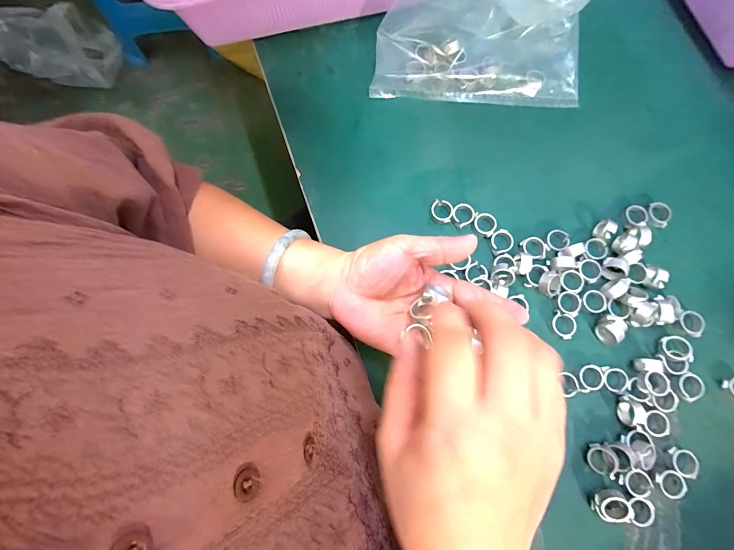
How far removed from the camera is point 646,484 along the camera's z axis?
27.9 cm

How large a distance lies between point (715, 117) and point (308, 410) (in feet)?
1.60

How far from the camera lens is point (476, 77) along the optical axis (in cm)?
35.5

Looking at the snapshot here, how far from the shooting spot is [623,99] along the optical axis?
0.36 m

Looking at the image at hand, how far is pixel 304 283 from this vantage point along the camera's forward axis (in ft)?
0.86

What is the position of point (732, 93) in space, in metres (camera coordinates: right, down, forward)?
(0.385, -0.191, 0.362)

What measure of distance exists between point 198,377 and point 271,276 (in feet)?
0.38

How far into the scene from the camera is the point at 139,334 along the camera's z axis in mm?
147

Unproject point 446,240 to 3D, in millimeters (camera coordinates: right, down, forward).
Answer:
(57, -25, 245)

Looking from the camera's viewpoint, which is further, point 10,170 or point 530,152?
point 530,152

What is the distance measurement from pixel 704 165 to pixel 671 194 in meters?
0.05

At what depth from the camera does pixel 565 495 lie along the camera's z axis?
0.29 meters

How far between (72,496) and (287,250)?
180 mm

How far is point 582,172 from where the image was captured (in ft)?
1.13

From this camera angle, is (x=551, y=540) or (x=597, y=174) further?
(x=597, y=174)

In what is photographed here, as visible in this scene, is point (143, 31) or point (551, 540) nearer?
point (551, 540)

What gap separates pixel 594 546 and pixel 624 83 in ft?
1.44

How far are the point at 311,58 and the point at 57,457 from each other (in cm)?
39.6

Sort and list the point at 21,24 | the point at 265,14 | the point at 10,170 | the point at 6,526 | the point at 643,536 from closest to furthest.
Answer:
the point at 6,526 < the point at 10,170 < the point at 643,536 < the point at 265,14 < the point at 21,24

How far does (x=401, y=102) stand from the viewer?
36.3 cm

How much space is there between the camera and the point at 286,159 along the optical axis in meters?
1.21

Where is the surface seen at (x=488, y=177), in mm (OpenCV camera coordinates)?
(122, -97, 343)

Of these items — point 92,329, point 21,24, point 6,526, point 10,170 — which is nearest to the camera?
point 6,526
